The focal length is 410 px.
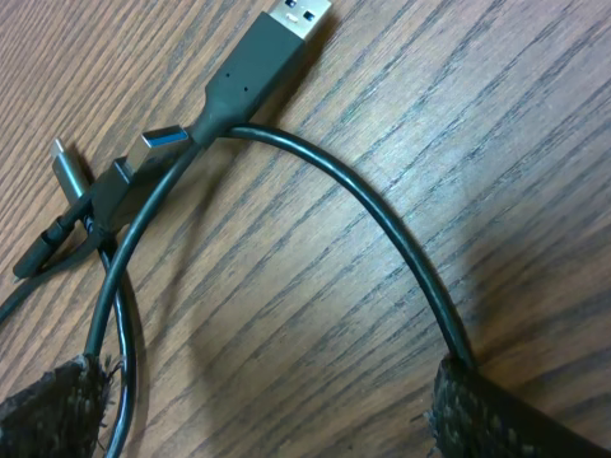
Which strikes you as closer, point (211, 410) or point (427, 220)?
point (427, 220)

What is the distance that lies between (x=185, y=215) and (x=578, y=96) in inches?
4.22

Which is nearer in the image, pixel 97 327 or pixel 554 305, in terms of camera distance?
pixel 554 305

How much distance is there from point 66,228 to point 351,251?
9.6cm

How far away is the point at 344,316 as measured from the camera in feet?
0.36

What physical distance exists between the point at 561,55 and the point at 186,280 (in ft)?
0.38

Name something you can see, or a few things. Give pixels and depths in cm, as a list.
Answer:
- smaller plug (64, 166): 14.2 cm
- flat USB plug (279, 37): 10.5 cm

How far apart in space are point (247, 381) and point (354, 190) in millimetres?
64

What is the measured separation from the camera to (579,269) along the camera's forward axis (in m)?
0.09

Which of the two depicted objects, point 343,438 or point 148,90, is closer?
point 343,438

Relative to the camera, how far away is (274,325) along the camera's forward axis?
0.12m

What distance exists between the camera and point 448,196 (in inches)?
4.00

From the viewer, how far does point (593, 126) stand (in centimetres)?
9.1

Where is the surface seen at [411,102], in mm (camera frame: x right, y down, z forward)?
(26, -32, 105)

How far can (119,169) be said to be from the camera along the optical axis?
108 millimetres

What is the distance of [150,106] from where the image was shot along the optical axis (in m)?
0.14

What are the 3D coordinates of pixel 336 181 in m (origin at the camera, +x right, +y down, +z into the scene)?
(0.008, -0.013, 0.110)

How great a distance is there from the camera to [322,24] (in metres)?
0.11
